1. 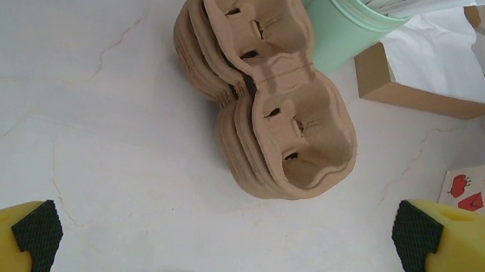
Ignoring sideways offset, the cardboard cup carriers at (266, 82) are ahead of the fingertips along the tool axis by 19.8 centimetres.
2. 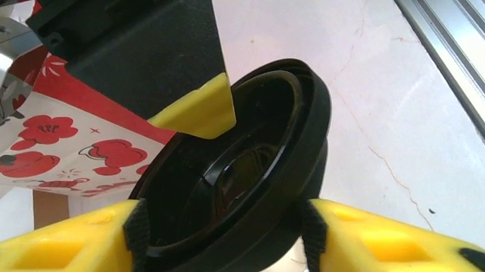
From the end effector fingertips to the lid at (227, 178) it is 5.2 centimetres.
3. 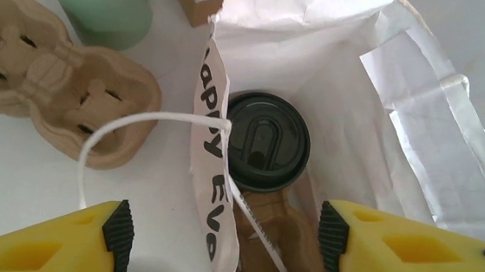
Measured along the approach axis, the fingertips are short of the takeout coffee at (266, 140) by 17.7 centimetres.
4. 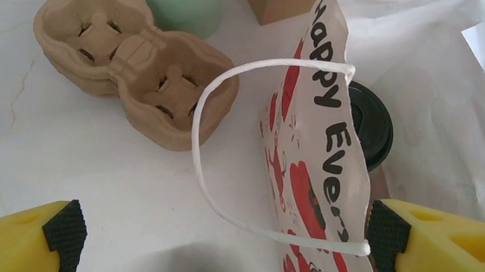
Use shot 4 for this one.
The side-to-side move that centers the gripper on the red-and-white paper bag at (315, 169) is 4.9 centimetres right.
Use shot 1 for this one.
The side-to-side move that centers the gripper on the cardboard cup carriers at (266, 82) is 3.8 centimetres right.
